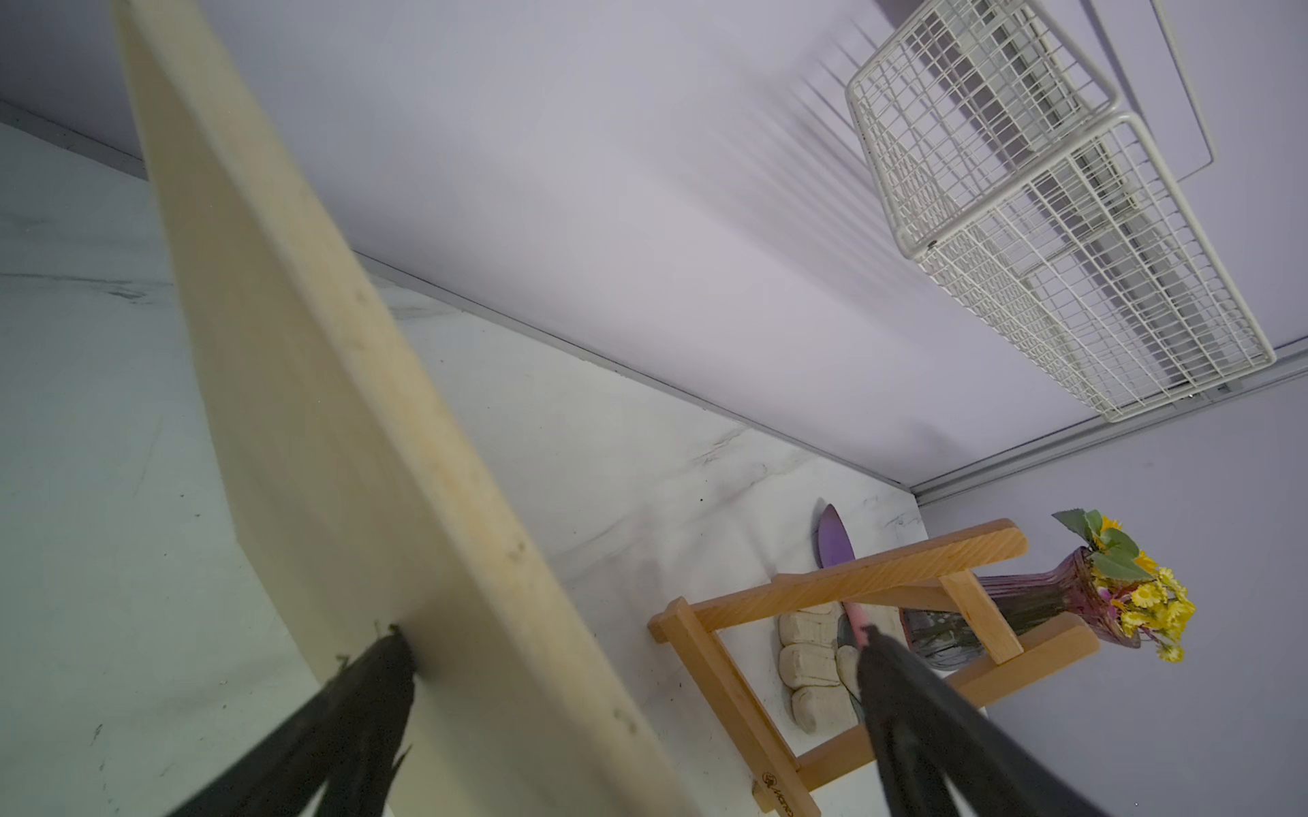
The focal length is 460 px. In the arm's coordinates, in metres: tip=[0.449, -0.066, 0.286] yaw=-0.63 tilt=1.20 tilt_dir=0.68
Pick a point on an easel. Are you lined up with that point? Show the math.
Easel: at (924, 577)
Where the gripper would land if lowered straight down: (392, 737)
Offset right in the picture ≈ 0.276 m
Offset up in the picture ≈ 0.083 m
Picture right, in the arm's axes = (cos(yaw), sin(yaw)) = (cos(-0.63), sin(-0.63)) = (0.808, -0.589)
Picture up, in the arm's axes = (-sin(yaw), cos(yaw)) = (0.589, 0.808)
Move = offset right × picture right + offset up × picture up = 0.276 × (0.808, -0.589) + 0.083 × (0.589, 0.808) = (0.272, -0.096) m
Goal = tip + move = (0.449, -0.066) + (0.272, -0.096) = (0.721, -0.162) m
Distance to move = √(0.272² + (-0.096)²) = 0.288 m
Lined up (within 0.02 m)? 0.288 ≥ 0.02, so no
